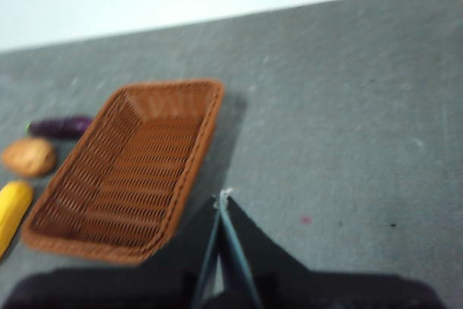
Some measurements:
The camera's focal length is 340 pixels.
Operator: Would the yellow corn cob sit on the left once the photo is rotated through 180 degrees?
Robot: no
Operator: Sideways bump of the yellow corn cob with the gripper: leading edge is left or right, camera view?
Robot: left
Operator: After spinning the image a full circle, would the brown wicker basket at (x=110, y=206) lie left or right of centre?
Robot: left
